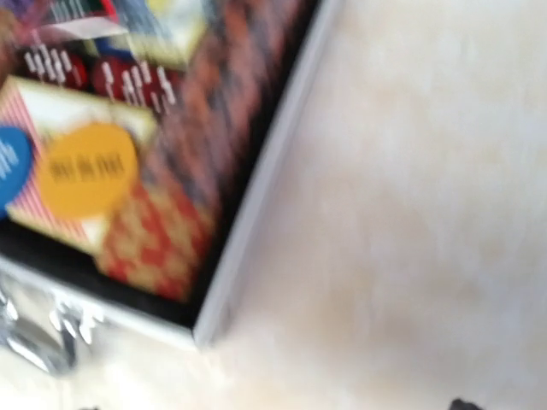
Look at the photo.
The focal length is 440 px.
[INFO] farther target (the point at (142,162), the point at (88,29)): The point at (88,29)
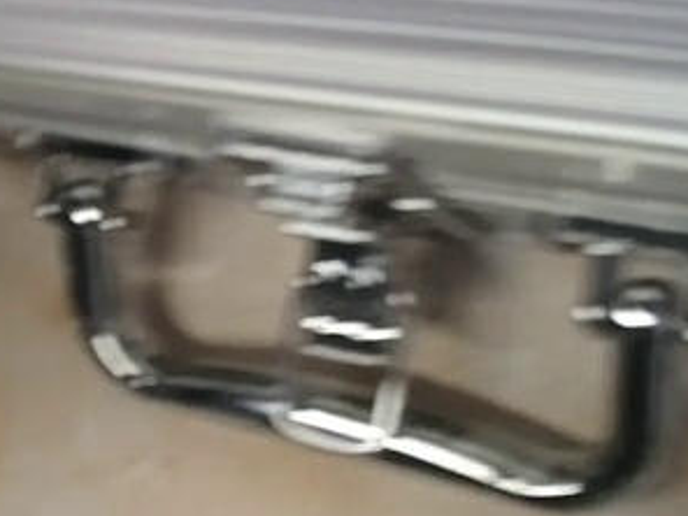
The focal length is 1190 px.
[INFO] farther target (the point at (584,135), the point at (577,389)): The point at (577,389)
